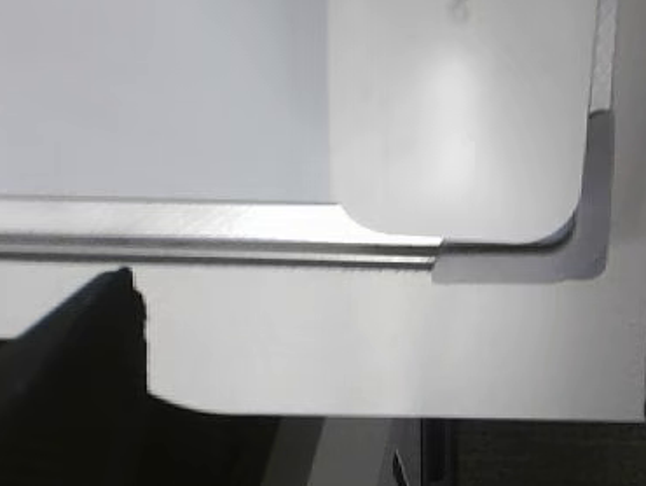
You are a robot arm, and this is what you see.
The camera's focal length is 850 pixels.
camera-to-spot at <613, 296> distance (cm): 25
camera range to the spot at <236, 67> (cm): 24
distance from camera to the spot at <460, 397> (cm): 28
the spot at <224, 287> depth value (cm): 27
